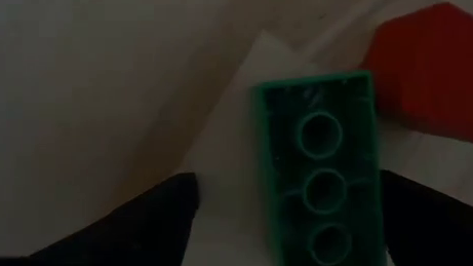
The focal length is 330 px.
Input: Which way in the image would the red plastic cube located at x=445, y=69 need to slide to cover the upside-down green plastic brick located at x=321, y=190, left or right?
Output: Left
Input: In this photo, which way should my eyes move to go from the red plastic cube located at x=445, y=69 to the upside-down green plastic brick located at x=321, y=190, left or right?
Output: Left
